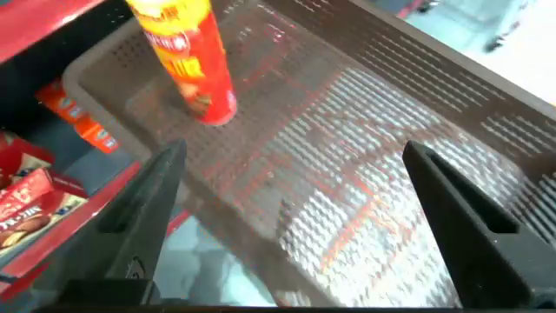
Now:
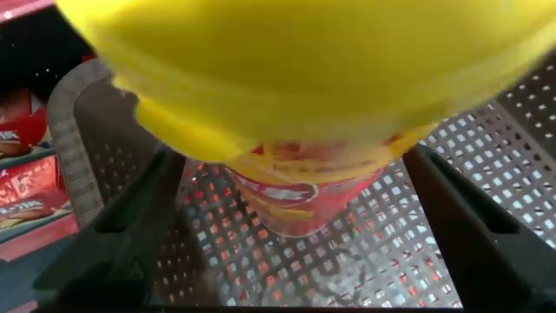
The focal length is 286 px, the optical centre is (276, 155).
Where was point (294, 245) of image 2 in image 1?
[227, 129]
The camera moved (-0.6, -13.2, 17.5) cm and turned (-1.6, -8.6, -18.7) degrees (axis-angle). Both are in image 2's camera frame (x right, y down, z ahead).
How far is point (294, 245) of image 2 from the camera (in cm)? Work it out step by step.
Match in image 1: (227, 129)
Lens distortion: small
With the camera's turn undone = (227, 129) rotated by (1.6, 8.6, 18.7) degrees = (282, 114)
Shift in y = 114 - 245 = -131 px
Pixels from centre = 114 - 155 = -41 px
Depth = (focal length * move down - pixels from centre * move ahead) / shift = (286 * (-13.2) - (-41) * 17.5) / (-131) = (-3775.2 - (-717.5)) / (-131) = -3057.7 / (-131) = 23.3 cm
